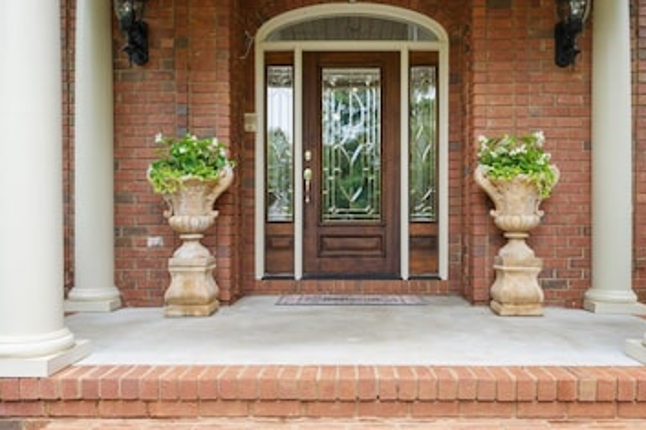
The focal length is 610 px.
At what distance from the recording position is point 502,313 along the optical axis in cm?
400

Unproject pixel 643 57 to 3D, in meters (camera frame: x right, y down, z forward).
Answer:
(2.44, -1.19, 4.56)

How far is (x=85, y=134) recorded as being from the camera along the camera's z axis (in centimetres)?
441

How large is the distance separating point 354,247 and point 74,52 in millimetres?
2684

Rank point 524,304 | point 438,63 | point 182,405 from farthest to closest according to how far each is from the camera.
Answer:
point 438,63 → point 524,304 → point 182,405

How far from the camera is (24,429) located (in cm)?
253

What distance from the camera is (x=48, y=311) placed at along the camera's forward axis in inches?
106

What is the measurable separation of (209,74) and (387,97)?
5.11ft

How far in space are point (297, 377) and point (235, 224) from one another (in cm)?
237

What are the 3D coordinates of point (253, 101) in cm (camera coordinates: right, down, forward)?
(-58, -96, 520)

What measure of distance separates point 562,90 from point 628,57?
1.58ft

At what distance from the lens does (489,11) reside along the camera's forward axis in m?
4.43

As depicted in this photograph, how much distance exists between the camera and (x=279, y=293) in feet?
16.5

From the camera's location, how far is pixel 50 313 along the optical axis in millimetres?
2695

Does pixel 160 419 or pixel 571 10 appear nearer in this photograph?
pixel 160 419

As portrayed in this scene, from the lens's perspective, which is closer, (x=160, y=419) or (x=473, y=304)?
(x=160, y=419)

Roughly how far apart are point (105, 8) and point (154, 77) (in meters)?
0.57

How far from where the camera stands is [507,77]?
442 cm

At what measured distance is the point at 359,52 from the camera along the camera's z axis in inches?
207

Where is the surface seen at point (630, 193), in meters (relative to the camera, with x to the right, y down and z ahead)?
(2.21, -0.16, 4.28)

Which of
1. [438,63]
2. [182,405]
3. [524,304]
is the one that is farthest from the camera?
[438,63]

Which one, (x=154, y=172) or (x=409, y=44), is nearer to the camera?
(x=154, y=172)

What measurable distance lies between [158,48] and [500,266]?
9.76 ft
